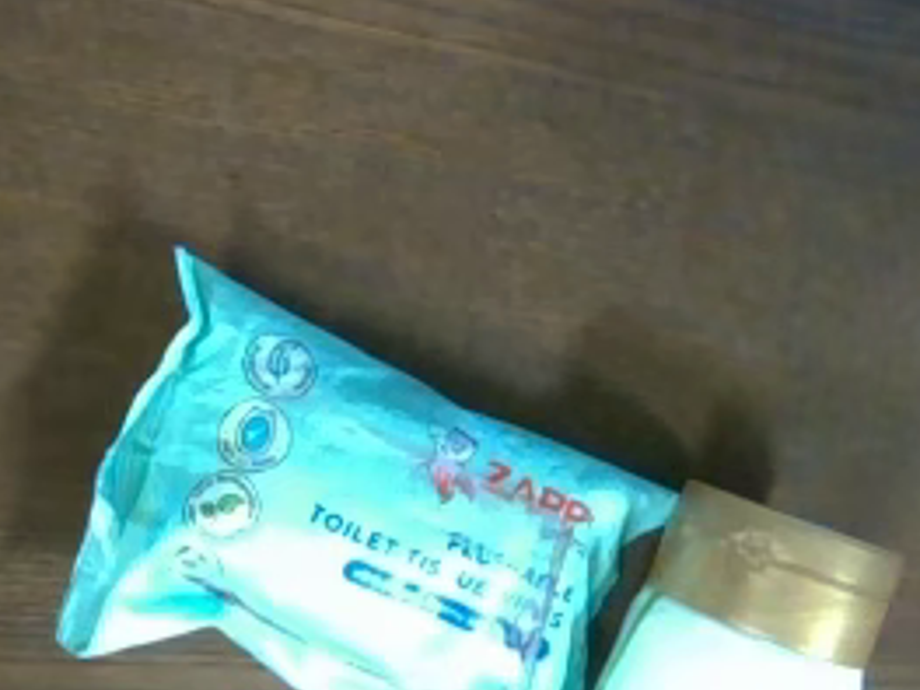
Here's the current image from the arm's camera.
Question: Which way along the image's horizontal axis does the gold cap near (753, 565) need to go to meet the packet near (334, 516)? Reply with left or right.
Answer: left

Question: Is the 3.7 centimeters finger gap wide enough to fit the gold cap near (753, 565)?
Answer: yes

